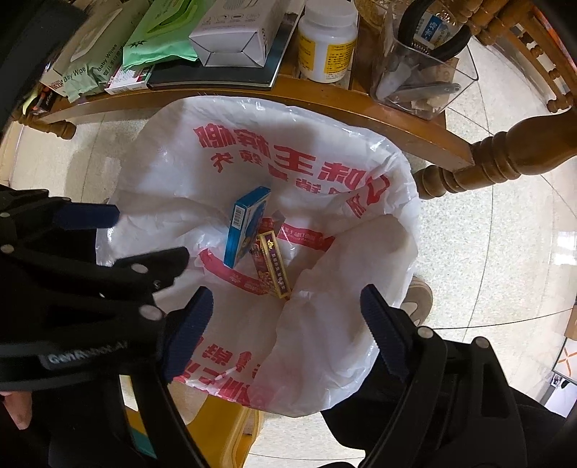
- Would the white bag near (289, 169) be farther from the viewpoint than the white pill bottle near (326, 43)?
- Yes
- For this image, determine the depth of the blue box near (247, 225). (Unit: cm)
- 27.4 centimeters
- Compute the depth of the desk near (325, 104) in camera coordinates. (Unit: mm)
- 186 millimeters
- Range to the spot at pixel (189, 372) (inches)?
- 5.8 inches
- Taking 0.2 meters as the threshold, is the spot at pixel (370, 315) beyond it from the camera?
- No
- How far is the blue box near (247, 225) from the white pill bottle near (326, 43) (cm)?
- 22.0 centimeters
